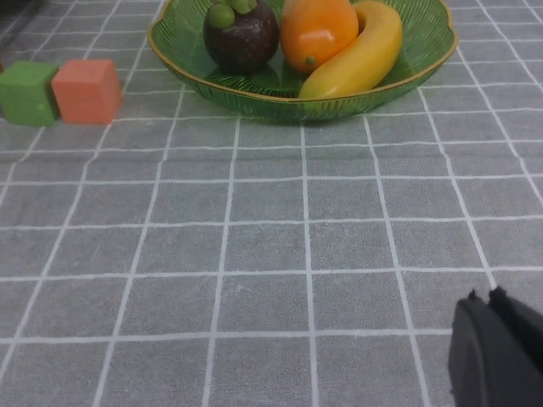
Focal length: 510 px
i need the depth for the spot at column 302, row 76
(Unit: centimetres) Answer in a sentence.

The range from the camera to the spot at column 302, row 76 is 43.5 centimetres.

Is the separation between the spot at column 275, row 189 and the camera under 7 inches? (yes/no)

No.

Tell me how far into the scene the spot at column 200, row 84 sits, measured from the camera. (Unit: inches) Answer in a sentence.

The camera is separated from the spot at column 200, row 84 by 14.5 inches.

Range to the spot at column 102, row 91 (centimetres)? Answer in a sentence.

The z-distance from the camera to the spot at column 102, row 91 is 37.9 centimetres.

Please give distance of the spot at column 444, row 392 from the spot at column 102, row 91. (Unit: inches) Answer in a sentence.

The Euclidean distance from the spot at column 444, row 392 to the spot at column 102, row 91 measures 11.9 inches.

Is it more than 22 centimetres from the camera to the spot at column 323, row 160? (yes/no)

Yes.

